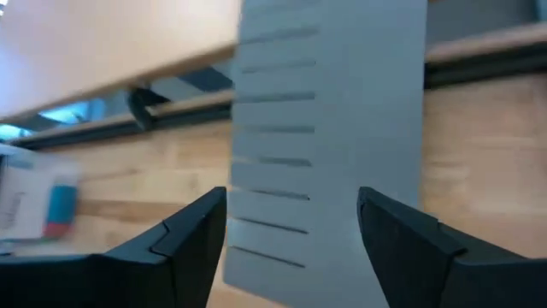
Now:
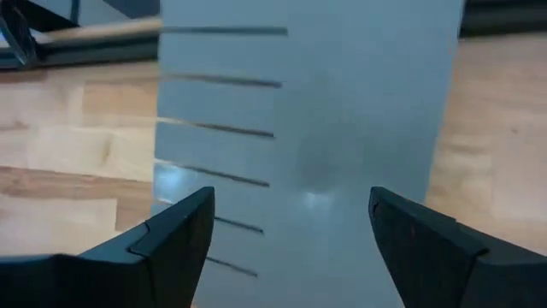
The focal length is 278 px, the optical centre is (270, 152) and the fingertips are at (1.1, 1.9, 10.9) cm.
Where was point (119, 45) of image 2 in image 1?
[203, 112]
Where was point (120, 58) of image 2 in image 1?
[204, 120]
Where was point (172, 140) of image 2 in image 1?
[243, 172]
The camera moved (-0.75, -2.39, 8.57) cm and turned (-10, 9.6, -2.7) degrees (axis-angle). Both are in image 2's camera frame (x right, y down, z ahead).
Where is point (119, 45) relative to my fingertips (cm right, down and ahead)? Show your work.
Same point in image 1: (203, 112)
Lens distortion: small, but there's too little parallax to triangulate reliably
Depth by eye ≈ 24.4 cm
Right of the camera ≈ -13.4 cm
Down from the camera ≈ -9.5 cm
From the fingertips = (right, down, depth) - fingertips = (-13.4, -9.5, 24.4) - (1.1, 1.9, 10.9) = (-14.5, -11.4, 13.5) cm
Between the fingers? no
